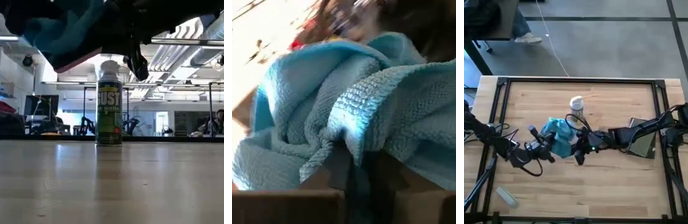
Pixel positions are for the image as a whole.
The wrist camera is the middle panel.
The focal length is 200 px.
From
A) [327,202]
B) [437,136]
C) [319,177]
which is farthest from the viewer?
[437,136]

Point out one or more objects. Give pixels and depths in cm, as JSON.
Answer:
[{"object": "cloth", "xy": [333, 134], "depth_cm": 8.9}]

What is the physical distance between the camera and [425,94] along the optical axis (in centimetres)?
9.1

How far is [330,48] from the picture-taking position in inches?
3.88

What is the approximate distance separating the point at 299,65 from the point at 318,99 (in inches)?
0.78

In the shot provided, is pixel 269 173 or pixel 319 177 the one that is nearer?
pixel 319 177

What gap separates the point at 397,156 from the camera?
0.292 feet

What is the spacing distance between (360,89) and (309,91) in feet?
0.11

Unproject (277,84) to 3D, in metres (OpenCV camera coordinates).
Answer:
(-0.034, -0.014, 0.102)

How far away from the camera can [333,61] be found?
0.329ft

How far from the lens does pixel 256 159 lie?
0.09m

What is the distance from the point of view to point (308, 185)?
60mm

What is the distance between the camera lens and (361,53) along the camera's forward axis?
9.5 centimetres

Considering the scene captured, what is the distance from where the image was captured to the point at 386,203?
0.214 feet

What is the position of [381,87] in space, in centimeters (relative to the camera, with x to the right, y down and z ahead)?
(1.4, -0.9, 7.8)

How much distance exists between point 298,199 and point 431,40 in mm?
150

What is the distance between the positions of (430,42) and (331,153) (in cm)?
11.6
